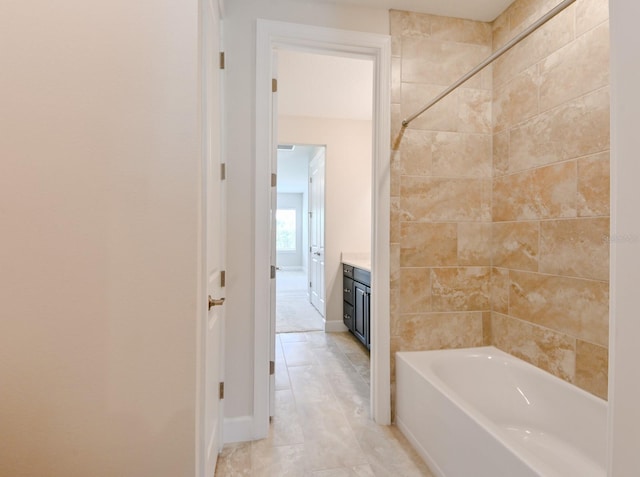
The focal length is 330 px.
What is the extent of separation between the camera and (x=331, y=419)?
2141 millimetres

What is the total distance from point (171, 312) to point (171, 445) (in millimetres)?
420

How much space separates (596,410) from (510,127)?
60.4 inches

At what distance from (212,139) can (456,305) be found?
5.75ft

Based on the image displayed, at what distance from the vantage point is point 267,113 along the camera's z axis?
1.91m

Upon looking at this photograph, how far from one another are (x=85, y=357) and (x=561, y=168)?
218 centimetres

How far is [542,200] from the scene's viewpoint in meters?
1.81

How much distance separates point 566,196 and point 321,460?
1850 mm

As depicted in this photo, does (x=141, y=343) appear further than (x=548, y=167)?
No

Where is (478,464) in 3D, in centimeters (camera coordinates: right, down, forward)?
(63, 90, 134)

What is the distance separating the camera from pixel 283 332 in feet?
13.2

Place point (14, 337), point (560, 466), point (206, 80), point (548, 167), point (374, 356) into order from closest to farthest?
point (14, 337) < point (206, 80) < point (560, 466) < point (548, 167) < point (374, 356)

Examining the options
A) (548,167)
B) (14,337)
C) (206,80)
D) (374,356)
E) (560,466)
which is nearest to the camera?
(14,337)

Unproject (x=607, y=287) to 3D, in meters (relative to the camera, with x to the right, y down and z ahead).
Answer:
(1.28, 0.22, 1.49)

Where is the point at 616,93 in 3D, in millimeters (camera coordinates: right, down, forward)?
(602, -294, 677)

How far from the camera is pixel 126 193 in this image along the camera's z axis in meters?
1.01

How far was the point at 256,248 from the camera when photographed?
1.91 m

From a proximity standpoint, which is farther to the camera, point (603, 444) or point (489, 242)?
point (489, 242)

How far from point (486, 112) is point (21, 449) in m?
2.70

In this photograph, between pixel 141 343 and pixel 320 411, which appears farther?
pixel 320 411

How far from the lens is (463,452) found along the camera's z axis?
1.43 metres

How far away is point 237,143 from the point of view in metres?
1.88

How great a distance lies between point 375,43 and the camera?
6.61ft
